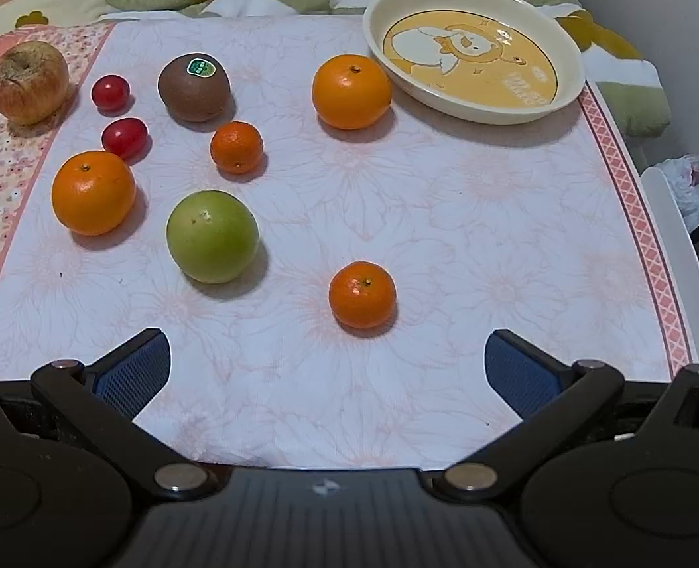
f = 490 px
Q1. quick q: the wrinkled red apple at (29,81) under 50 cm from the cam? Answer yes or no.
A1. Yes

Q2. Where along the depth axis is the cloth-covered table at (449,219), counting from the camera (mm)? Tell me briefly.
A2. The cloth-covered table at (449,219) appears at a camera distance of 329 mm.

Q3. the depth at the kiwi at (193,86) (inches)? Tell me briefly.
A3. The camera is separated from the kiwi at (193,86) by 13 in.

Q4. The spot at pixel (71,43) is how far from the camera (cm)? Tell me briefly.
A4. The z-distance from the camera to the spot at pixel (71,43) is 40 cm.

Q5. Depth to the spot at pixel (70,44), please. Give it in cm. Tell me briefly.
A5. In camera coordinates, the spot at pixel (70,44) has a depth of 40 cm.

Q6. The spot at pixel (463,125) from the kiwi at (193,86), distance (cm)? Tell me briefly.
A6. Straight-line distance, the spot at pixel (463,125) to the kiwi at (193,86): 21 cm.

